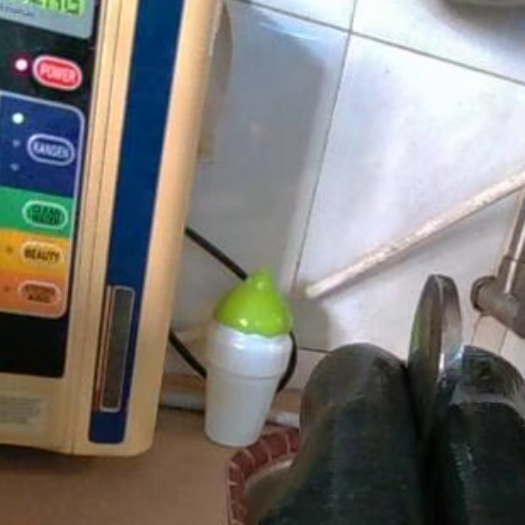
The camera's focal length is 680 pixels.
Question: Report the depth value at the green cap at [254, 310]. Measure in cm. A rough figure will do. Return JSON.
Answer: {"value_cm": 42}

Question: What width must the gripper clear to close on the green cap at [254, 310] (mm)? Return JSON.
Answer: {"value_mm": 40}

